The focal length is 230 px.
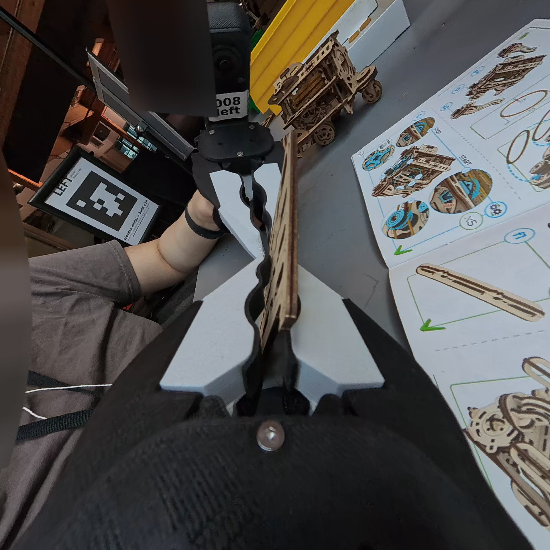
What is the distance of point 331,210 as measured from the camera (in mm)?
233

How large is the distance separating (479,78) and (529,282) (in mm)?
174

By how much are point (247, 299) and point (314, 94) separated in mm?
282

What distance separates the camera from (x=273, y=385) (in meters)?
0.182

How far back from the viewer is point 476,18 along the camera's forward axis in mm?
209

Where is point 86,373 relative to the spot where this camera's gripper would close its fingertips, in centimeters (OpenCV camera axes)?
(-24.4, 14.2, 14.7)

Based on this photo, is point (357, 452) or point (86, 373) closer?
point (357, 452)

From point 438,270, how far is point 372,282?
0.041 meters

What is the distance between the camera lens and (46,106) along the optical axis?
3915mm

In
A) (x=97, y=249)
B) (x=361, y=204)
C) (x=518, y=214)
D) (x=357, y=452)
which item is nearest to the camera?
(x=357, y=452)

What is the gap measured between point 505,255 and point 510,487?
93 millimetres

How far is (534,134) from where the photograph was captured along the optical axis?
0.123m

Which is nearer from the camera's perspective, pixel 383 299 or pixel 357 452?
pixel 357 452

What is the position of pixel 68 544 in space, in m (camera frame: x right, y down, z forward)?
(-0.033, 0.044, 0.037)

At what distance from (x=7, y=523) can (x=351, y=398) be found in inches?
13.68

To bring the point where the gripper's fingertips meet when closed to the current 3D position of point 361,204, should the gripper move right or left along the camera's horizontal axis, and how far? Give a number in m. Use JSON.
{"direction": "right", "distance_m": 0.079}

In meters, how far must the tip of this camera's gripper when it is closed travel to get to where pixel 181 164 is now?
0.851

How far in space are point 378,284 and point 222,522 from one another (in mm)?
148

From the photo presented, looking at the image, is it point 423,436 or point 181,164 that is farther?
point 181,164

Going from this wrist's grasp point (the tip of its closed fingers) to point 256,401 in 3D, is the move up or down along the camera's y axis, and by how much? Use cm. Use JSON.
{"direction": "down", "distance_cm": 10.5}

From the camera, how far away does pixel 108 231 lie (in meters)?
0.778

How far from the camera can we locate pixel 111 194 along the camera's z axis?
0.800 metres

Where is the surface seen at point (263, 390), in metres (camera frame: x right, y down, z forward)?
(-0.009, 0.089, 0.177)

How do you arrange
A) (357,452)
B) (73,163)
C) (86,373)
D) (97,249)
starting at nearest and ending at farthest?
(357,452), (86,373), (97,249), (73,163)

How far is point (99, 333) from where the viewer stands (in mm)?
341

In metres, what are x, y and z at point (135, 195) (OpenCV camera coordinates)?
(-0.518, -0.294, 0.854)

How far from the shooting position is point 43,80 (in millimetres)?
3701
